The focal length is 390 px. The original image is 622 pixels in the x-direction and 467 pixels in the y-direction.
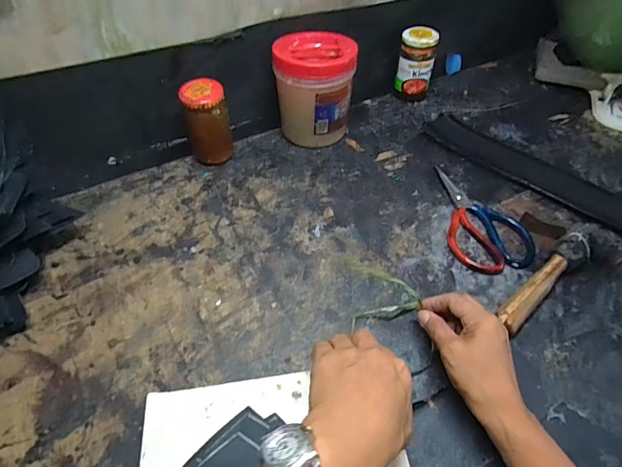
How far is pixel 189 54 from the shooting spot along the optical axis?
0.55 metres

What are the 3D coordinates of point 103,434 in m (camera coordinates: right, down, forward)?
(-0.191, 0.184, 0.360)

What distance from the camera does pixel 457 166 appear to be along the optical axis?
60.5 centimetres

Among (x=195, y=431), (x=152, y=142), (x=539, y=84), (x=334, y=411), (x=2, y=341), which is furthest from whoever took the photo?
(x=539, y=84)

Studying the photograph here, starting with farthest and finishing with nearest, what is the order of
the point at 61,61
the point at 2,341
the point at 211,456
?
the point at 61,61 > the point at 2,341 > the point at 211,456

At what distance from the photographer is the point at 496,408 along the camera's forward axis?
1.052 feet

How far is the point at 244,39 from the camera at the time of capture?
0.57 m

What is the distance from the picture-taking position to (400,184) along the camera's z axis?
1.901ft

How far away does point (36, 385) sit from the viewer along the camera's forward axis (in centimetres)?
38.9

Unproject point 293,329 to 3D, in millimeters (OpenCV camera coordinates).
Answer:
(-19, 105, 430)

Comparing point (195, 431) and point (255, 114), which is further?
point (255, 114)

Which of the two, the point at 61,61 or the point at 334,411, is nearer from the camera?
the point at 334,411

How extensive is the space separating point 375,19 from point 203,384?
618 mm

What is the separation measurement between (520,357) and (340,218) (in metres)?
0.26

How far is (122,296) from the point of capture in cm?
45.6

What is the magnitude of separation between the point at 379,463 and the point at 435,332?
165 millimetres

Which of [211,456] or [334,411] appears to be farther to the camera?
[211,456]

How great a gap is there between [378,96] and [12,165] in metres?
0.57

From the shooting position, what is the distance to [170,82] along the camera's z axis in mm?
570

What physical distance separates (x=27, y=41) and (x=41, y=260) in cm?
26.3

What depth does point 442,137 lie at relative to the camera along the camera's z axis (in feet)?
2.07

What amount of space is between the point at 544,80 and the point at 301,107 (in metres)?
0.51

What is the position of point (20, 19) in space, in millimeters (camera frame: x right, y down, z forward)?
(-336, -247, 453)
